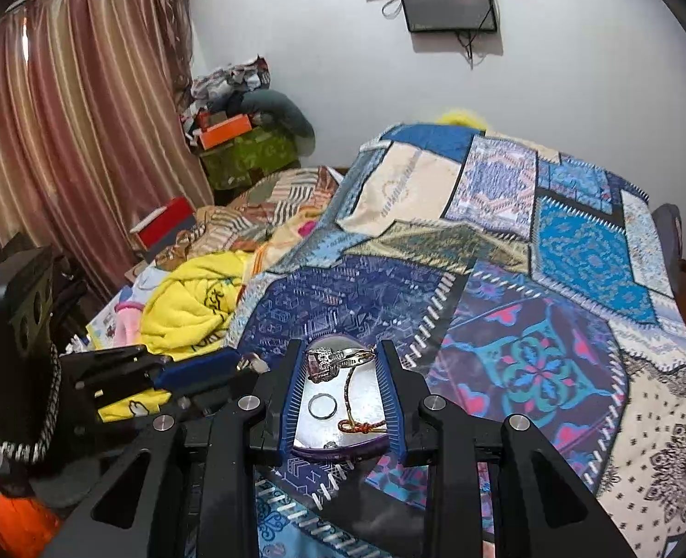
- What is the direct line distance between the surface at (280, 315) and the surface at (291, 203), in m? Leave out the unit.
= 0.698
- What is the direct line distance between the surface at (186, 163) and the surface at (417, 473), in m? Leave out the unit.
= 1.863
- What is the direct line distance between the surface at (445, 315) and the surface at (118, 261), in m? Leave out the unit.
= 1.739
- Checking: how far is the surface at (417, 473) from my camera right now, in m? Leave out the unit.
= 0.165
- What's the distance to the surface at (186, 163) from the camera position, in m? Leave out the unit.
= 1.467
- Measured from the camera, is the surface at (118, 261) farther than the surface at (445, 315)?
= yes
- How far does the camera sit from the surface at (291, 203), in m? Leave out the unit.
= 0.922
